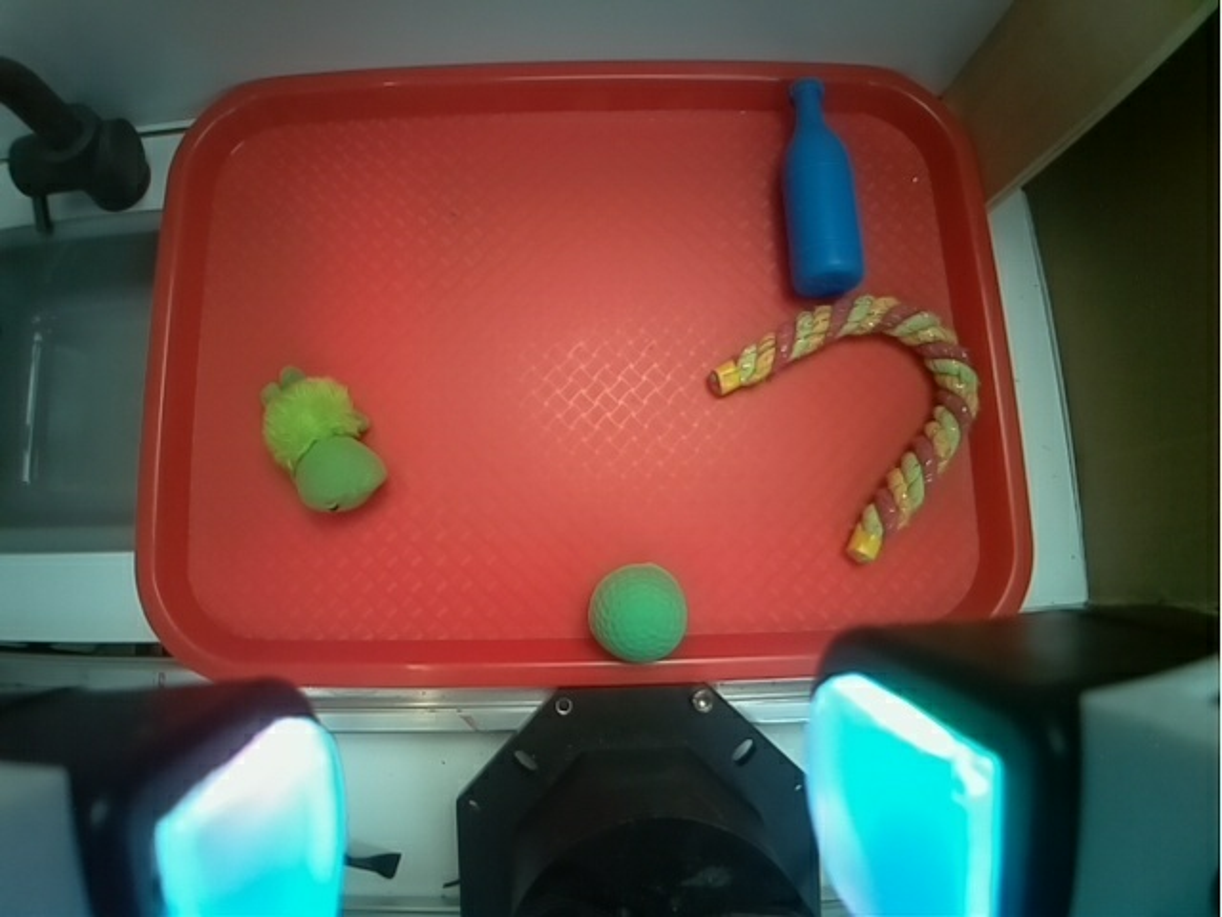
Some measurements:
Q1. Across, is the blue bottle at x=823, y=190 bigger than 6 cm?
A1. no

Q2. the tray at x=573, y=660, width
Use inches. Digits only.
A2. 15.9

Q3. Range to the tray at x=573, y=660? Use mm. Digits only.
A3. 270

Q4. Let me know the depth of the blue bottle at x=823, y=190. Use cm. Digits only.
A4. 28.3

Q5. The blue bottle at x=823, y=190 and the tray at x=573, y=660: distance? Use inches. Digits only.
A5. 9.4

